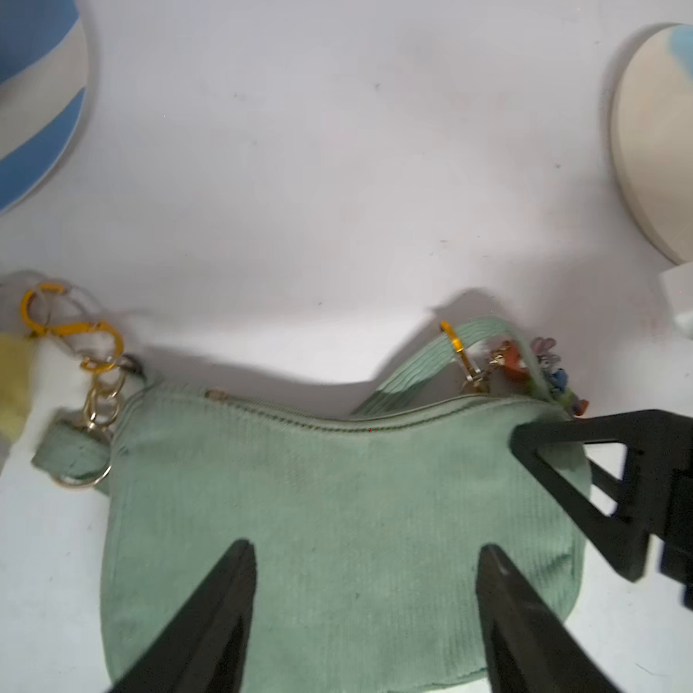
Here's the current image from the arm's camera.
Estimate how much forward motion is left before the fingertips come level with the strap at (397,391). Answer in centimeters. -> ~13.6 cm
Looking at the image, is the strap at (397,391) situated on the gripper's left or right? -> Right
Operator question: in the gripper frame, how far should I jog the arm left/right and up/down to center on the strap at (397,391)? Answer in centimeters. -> Right by 1.7 cm; down by 4.6 cm
